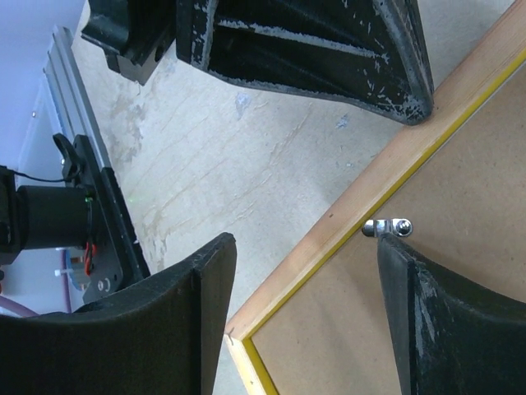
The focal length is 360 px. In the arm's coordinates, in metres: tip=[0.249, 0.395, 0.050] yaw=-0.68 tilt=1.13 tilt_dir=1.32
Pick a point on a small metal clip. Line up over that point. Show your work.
Small metal clip: at (397, 226)
Going straight down, the gripper lands at: (338, 238)
Offset right in the picture ≈ 0.028 m
Offset up in the picture ≈ 0.005 m
Picture right, in the arm's axes = (cos(yaw), sin(yaw)) = (cos(-0.68), sin(-0.68)) = (0.778, -0.629)
Picture up, in the arm's axes = (-sin(yaw), cos(yaw)) = (0.629, 0.778)
Move = offset right × picture right + offset up × picture up = 0.028 × (0.778, -0.629) + 0.005 × (0.629, 0.778) = (0.025, -0.014) m
New position = tip + move = (0.249, 0.395) + (0.025, -0.014) = (0.274, 0.381) m
Length of the move = √(0.025² + (-0.014)²) = 0.029 m
Lined up before moving (within 0.02 m)? 0.029 ≥ 0.02, so no
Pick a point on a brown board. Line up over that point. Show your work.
Brown board: at (525, 203)
Going straight down, the gripper lands at: (338, 238)
Offset right in the picture ≈ 0.076 m
Offset up in the picture ≈ 0.013 m
Picture right, in the arm's axes = (cos(yaw), sin(yaw)) = (cos(-0.68), sin(-0.68)) = (0.778, -0.629)
Picture up, in the arm's axes = (-sin(yaw), cos(yaw)) = (0.629, 0.778)
Move = offset right × picture right + offset up × picture up = 0.076 × (0.778, -0.629) + 0.013 × (0.629, 0.778) = (0.067, -0.038) m
New position = tip + move = (0.249, 0.395) + (0.067, -0.038) = (0.316, 0.357) m
Length of the move = √(0.067² + (-0.038)²) = 0.077 m
Lined up before moving (within 0.02 m)? 0.077 ≥ 0.02, so no
